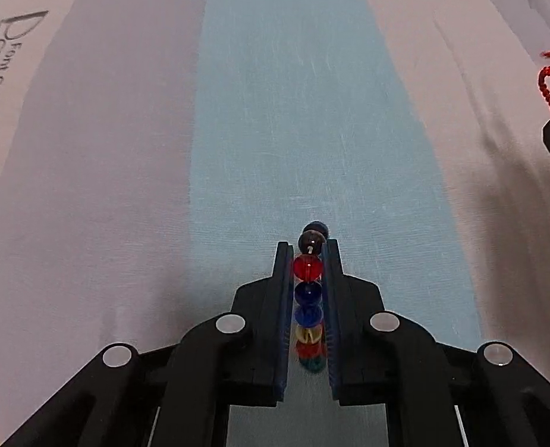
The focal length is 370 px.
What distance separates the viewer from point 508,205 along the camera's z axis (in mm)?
193

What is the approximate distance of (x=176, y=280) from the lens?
183mm

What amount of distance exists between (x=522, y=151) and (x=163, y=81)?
25.7 centimetres

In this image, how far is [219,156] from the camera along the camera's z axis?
0.688ft

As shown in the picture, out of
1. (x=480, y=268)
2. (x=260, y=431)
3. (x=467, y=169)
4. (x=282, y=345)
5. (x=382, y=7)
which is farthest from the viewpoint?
(x=382, y=7)

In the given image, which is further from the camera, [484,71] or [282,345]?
[484,71]

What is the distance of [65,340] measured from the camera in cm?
16.9

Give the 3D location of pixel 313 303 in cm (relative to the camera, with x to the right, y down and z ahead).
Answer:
(1.2, 2.7, 11.9)

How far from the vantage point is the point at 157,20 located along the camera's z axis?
0.849ft

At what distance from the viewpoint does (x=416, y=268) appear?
183mm

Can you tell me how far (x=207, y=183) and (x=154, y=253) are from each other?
0.163 feet

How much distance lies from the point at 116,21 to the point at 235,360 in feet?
1.00

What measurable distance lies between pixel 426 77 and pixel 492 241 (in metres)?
0.13

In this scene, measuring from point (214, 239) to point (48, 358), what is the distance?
0.393ft

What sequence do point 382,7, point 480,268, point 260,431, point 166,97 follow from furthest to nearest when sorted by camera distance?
point 382,7 → point 166,97 → point 480,268 → point 260,431

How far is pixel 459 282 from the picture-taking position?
0.586ft

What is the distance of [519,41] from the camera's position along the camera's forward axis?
25.1cm

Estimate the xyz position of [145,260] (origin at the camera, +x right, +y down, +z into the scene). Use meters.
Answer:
(-0.069, 0.021, 0.187)

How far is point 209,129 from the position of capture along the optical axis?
217mm

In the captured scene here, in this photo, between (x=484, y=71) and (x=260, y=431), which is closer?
(x=260, y=431)

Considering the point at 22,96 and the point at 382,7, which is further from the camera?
the point at 382,7

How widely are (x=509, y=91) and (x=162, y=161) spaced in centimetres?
25.8

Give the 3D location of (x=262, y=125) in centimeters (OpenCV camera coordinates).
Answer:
(-0.8, -6.0, 21.7)
